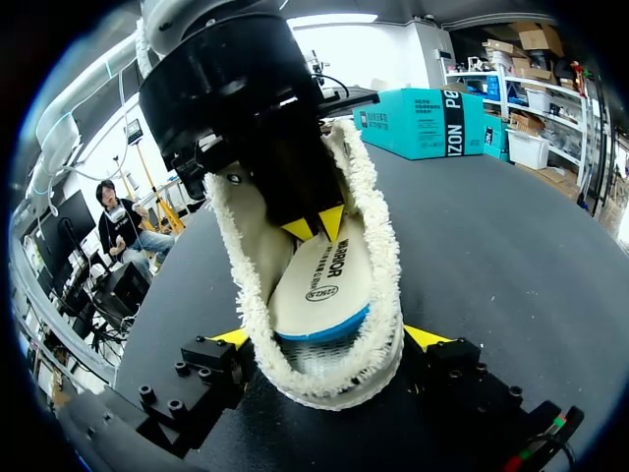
The insole at column 319, row 284 sits deeper in the scene than the shoe at column 378, row 265, by 2.2 cm.
The vector from the shoe at column 378, row 265 to the spot at column 475, row 259 has a length of 11.5 cm.
The spot at column 234, row 169 is at a depth of 12.1 cm.
The distance from the camera to the spot at column 475, row 259 is 13.8 cm.
The distance between the lens and the spot at column 241, row 208 is 11.8 cm.
From the viewpoint of this photo, the spot at column 305, row 241 is 15.8 cm away.
